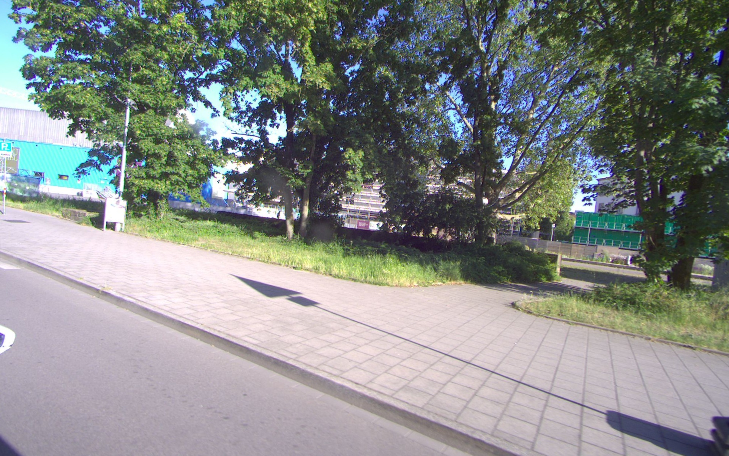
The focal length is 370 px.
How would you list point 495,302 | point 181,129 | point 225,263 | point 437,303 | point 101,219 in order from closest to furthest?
1. point 437,303
2. point 495,302
3. point 225,263
4. point 181,129
5. point 101,219

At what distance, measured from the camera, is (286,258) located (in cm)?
1176

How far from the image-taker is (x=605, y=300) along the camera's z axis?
378 inches

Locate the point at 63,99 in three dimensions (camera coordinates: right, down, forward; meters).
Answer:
(-13.69, -6.03, 16.94)

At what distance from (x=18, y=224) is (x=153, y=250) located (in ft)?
24.0

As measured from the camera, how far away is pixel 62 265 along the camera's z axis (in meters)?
7.46

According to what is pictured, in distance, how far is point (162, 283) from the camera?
6.85 m

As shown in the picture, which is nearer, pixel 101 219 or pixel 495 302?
pixel 495 302

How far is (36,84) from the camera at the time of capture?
16872 mm

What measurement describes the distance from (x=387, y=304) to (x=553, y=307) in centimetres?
409

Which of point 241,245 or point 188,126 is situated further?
point 188,126

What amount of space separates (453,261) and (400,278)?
306 centimetres

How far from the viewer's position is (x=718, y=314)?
8673mm

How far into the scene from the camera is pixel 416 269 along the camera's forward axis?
11.1m

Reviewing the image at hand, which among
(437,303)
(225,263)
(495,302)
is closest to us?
(437,303)

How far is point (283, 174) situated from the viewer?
16.2 meters

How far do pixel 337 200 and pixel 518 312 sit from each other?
1242 cm

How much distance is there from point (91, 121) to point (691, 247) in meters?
21.3

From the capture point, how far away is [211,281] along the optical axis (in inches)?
300

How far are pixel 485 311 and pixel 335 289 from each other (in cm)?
316

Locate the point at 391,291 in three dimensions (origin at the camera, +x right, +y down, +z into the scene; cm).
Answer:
(58, 118, 863)

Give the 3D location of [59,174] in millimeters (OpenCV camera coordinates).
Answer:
(-51456, -10245, 62751)

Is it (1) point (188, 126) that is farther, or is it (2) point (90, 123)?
(1) point (188, 126)
